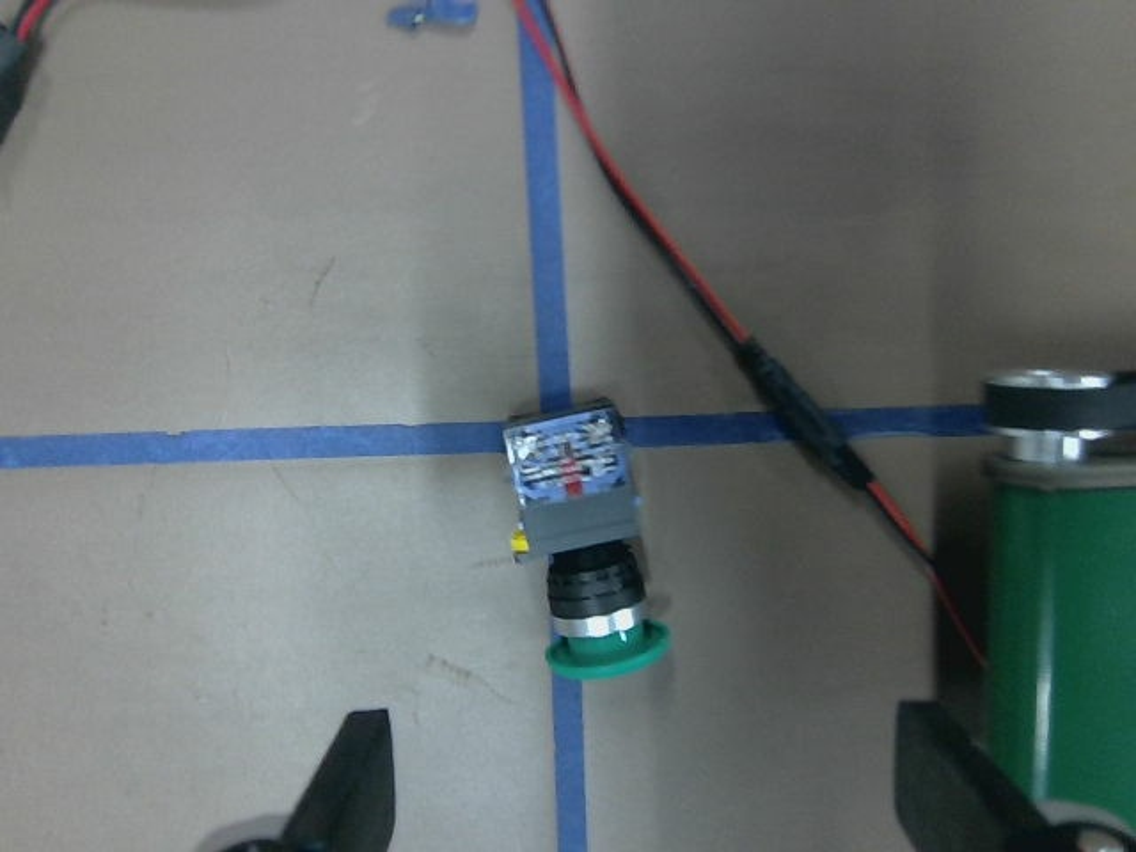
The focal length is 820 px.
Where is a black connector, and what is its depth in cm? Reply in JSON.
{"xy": [806, 421], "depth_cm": 25.7}
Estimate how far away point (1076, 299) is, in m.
0.262
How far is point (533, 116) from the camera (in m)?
0.249
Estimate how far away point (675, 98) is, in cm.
25.0
